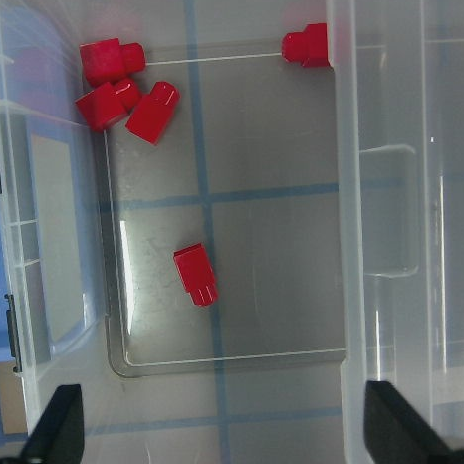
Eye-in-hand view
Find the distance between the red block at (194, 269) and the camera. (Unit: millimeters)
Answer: It's 437 mm away.
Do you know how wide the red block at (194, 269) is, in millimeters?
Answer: Around 31 mm across.
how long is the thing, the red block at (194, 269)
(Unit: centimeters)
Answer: Best guess, 6 cm.
